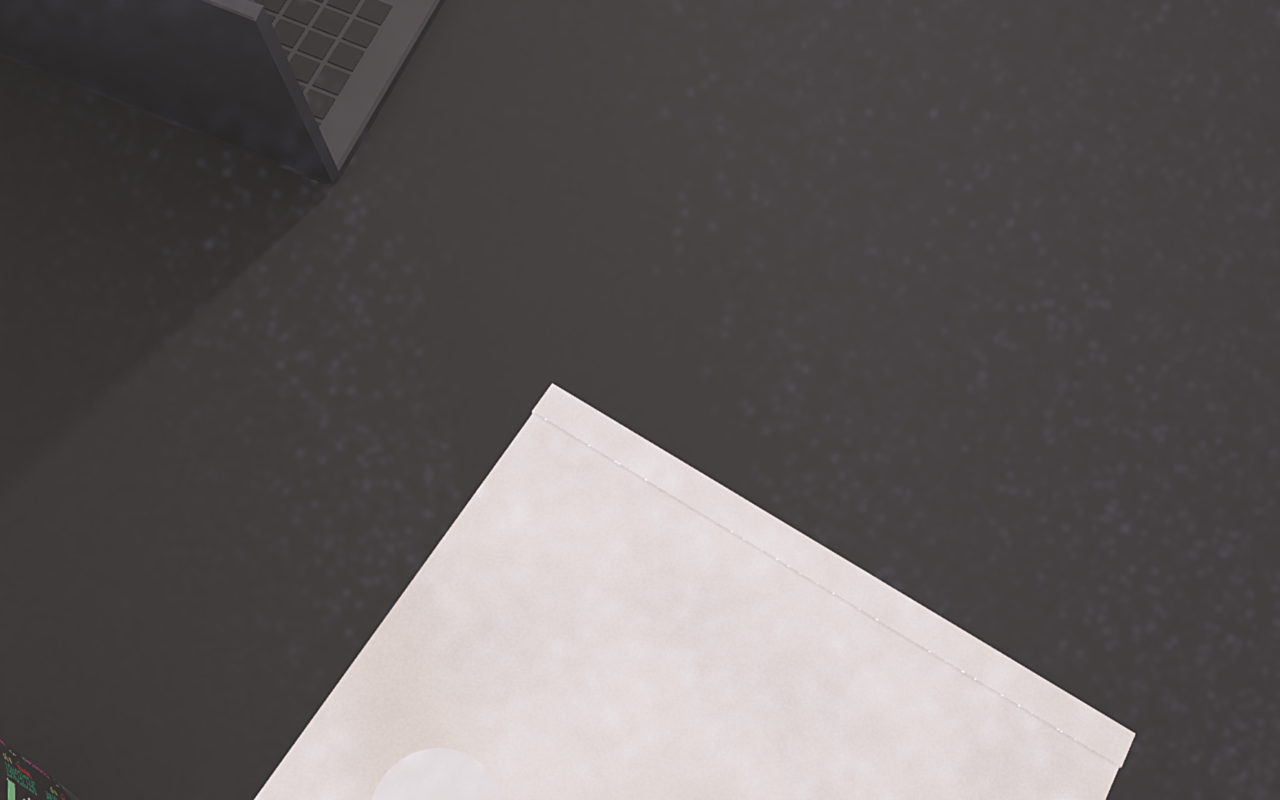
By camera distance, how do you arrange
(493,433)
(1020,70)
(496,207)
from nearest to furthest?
(493,433) → (496,207) → (1020,70)

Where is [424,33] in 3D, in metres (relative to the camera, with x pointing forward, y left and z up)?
(0.845, 0.130, 0.220)

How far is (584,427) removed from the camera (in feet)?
1.503

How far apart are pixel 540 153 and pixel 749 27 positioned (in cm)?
16.7

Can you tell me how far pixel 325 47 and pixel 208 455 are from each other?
0.258 metres

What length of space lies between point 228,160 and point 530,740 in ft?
1.609

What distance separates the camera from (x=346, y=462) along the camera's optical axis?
72.5 centimetres

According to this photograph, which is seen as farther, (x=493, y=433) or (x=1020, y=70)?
(x=1020, y=70)

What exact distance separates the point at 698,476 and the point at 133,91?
0.471m

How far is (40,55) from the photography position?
0.771 meters

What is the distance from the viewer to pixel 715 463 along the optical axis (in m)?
0.751

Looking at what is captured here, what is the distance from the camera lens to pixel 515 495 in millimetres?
446

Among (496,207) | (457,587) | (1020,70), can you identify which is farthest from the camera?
(1020,70)

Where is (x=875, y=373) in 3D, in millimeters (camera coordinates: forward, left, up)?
(787, -132, 15)

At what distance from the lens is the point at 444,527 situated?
716 millimetres

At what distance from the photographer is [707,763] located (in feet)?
1.367

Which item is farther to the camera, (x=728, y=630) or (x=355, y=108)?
(x=355, y=108)

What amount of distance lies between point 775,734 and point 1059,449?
0.413m

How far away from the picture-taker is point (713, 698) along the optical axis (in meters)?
0.425

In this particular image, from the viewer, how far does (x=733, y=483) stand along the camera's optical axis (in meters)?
0.747

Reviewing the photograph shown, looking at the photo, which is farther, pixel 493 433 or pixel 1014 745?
pixel 493 433

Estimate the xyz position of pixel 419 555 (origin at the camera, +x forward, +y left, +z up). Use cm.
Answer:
(70.8, 11.1, -7.8)

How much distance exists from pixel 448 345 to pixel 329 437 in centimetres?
8.2
